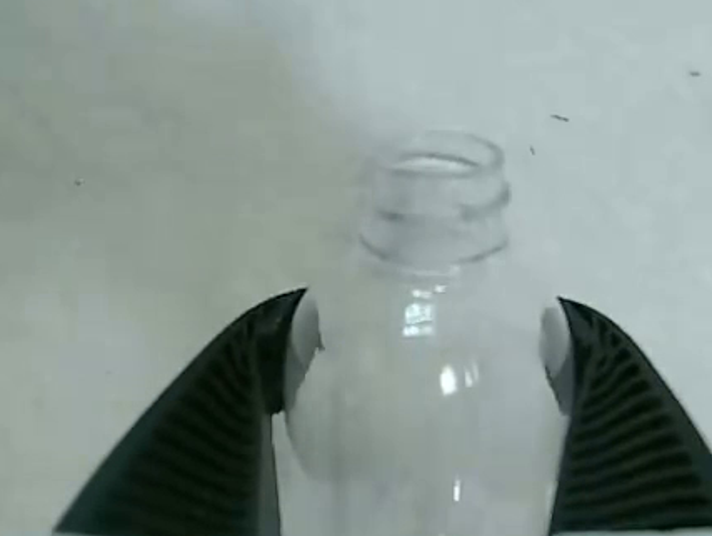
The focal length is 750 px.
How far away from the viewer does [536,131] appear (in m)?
0.15

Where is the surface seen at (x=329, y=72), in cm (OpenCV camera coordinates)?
(-0.5, -4.0, 15.6)

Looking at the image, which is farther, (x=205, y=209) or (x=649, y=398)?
(x=205, y=209)

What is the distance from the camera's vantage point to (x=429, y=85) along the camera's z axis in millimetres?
154

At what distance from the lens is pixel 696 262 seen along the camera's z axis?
0.16 meters

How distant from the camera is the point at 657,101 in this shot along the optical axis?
5.88 inches

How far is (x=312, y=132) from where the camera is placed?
0.16 meters

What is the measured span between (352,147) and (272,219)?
25 millimetres

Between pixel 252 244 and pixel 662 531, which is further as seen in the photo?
pixel 252 244

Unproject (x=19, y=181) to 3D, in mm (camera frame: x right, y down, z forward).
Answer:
(-73, -19, 173)

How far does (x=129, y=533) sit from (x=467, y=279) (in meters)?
0.09

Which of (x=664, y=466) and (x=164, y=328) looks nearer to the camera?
(x=664, y=466)

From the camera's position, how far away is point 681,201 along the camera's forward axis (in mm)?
157

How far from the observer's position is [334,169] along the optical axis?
0.16 m

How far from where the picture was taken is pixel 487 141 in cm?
15.7

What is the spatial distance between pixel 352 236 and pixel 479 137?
0.117 ft

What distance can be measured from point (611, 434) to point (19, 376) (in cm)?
14.9
